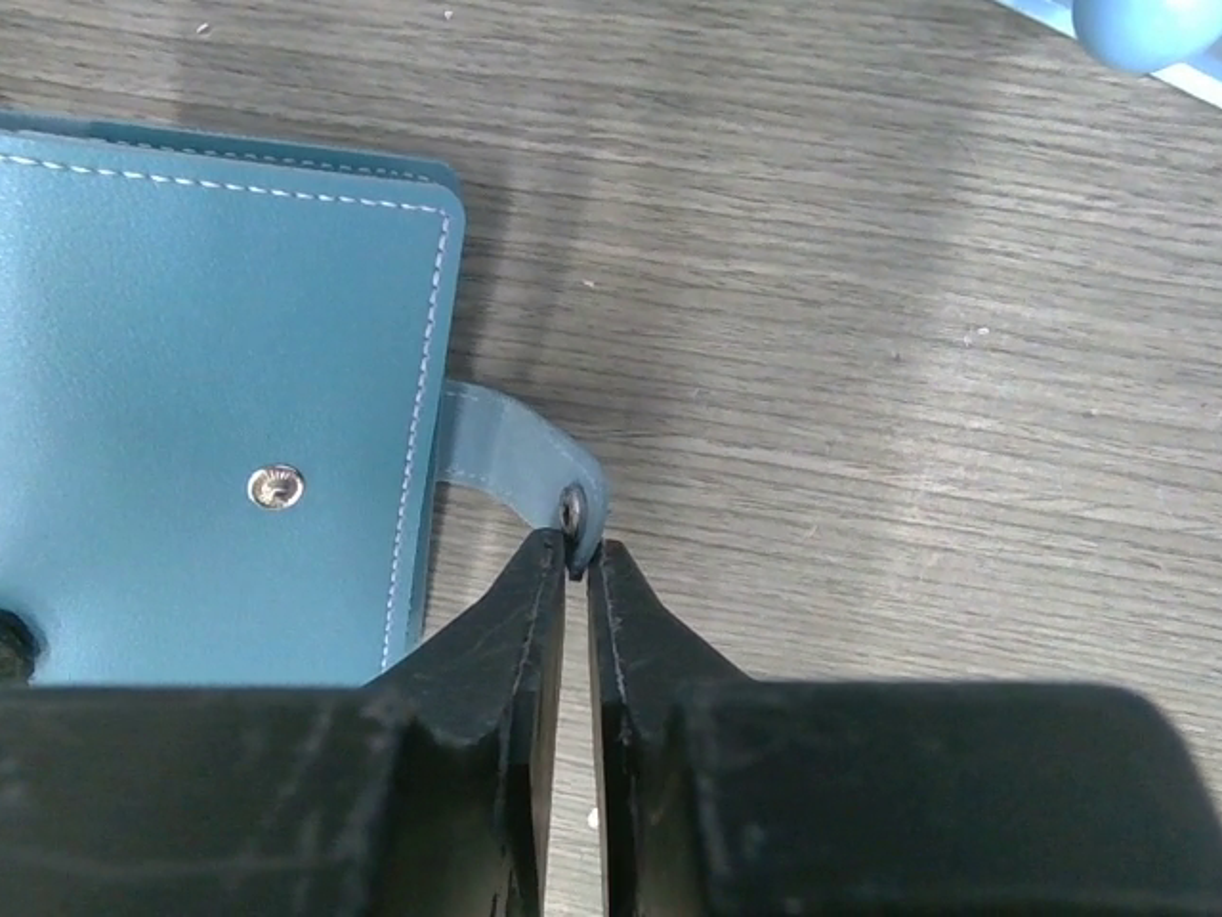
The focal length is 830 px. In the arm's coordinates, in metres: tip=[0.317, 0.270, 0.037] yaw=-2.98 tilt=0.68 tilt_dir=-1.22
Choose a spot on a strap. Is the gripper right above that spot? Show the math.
Strap: pixel (505, 453)
Where the gripper would land: (593, 517)
Error right in the picture: about -0.016 m
Error up in the picture: about 0.015 m
Picture right, in the arm's axes = (cos(yaw), sin(yaw)) = (cos(-2.98), sin(-2.98)) = (-0.987, -0.161)
Picture up, in the arm's axes = (-sin(yaw), cos(yaw)) = (0.161, -0.987)
Move = error right * picture right + error up * picture up = -0.016 * (-0.987, -0.161) + 0.015 * (0.161, -0.987) = (0.018, -0.012) m
Goal = tip + move = (0.317, 0.270) + (0.018, -0.012) = (0.335, 0.258) m
Distance to move = sqrt(0.018^2 + (-0.012)^2) = 0.022 m
Lined up (within 0.02 m)? 0.022 >= 0.02, so no
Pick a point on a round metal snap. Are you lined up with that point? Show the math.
Round metal snap: pixel (273, 482)
Where the gripper would land: (593, 517)
Error right in the picture: about -0.045 m
Error up in the picture: about 0.016 m
Picture right, in the arm's axes = (cos(yaw), sin(yaw)) = (cos(-2.98), sin(-2.98)) = (-0.987, -0.161)
Picture up, in the arm's axes = (-sin(yaw), cos(yaw)) = (0.161, -0.987)
Move = error right * picture right + error up * picture up = -0.045 * (-0.987, -0.161) + 0.016 * (0.161, -0.987) = (0.047, -0.009) m
Goal = tip + move = (0.317, 0.270) + (0.047, -0.009) = (0.364, 0.261) m
Distance to move = sqrt(0.047^2 + (-0.009)^2) = 0.048 m
Lined up (within 0.02 m)? 0.048 >= 0.02, so no
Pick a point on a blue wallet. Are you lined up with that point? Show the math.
Blue wallet: pixel (184, 285)
Where the gripper would land: (593, 517)
Error right in the picture: about -0.051 m
Error up in the picture: about 0.048 m
Picture right, in the arm's axes = (cos(yaw), sin(yaw)) = (cos(-2.98), sin(-2.98)) = (-0.987, -0.161)
Picture up, in the arm's axes = (-sin(yaw), cos(yaw)) = (0.161, -0.987)
Move = error right * picture right + error up * picture up = -0.051 * (-0.987, -0.161) + 0.048 * (0.161, -0.987) = (0.058, -0.039) m
Goal = tip + move = (0.317, 0.270) + (0.058, -0.039) = (0.375, 0.231) m
Distance to move = sqrt(0.058^2 + (-0.039)^2) = 0.070 m
Lined up (within 0.02 m)? 0.070 >= 0.02, so no
